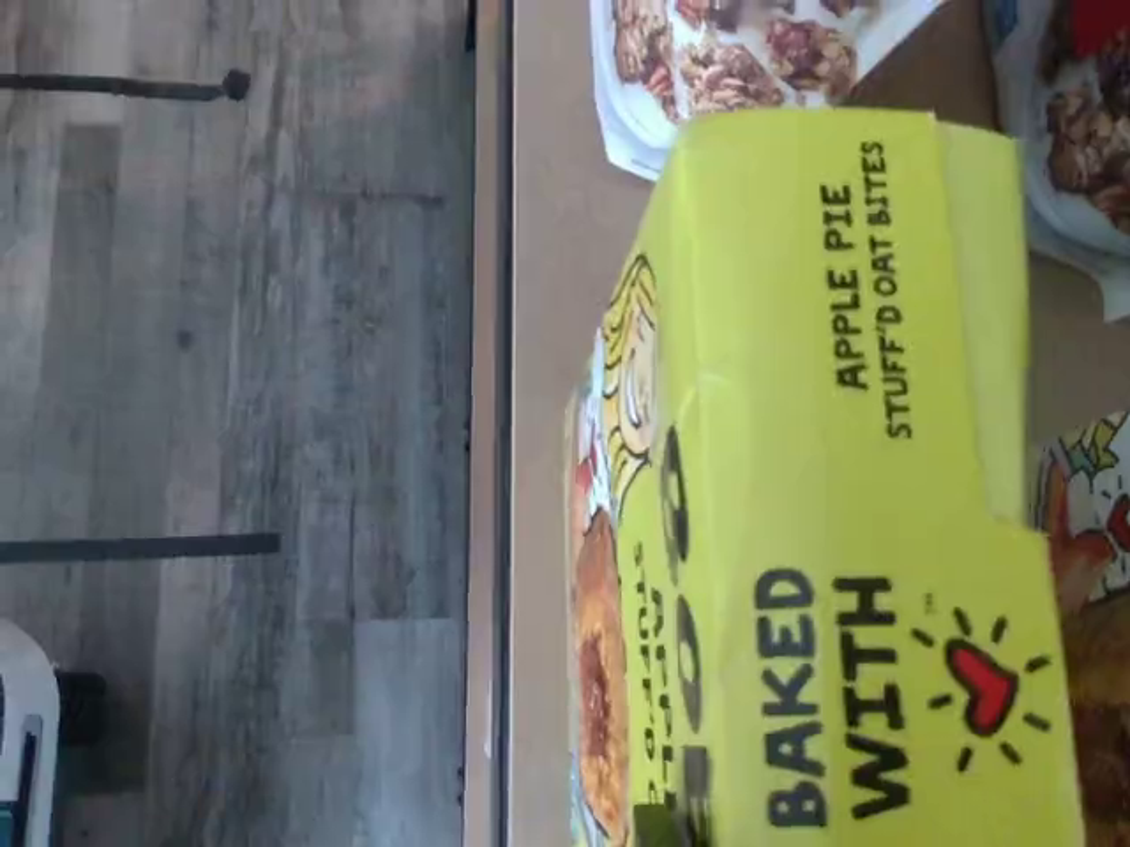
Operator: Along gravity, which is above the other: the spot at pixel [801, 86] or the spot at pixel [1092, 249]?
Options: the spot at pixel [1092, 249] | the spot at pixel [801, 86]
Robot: the spot at pixel [801, 86]
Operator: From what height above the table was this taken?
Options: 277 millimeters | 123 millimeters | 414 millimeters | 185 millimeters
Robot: 277 millimeters
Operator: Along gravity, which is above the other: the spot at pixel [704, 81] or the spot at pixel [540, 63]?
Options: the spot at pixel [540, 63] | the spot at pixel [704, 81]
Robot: the spot at pixel [704, 81]
